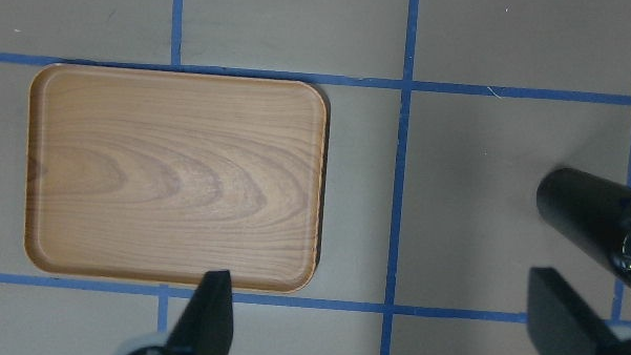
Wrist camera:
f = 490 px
the brown wooden tray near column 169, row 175 left or right of hand:
left
